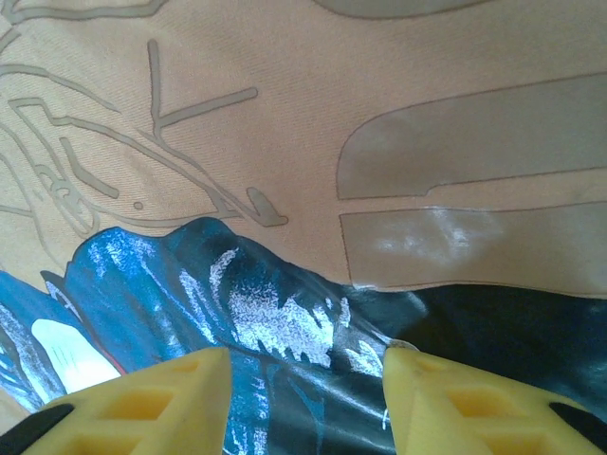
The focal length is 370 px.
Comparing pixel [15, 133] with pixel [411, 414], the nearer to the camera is pixel [411, 414].
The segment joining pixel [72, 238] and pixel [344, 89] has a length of 11.0 cm.
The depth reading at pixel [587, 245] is 6.2 cm.
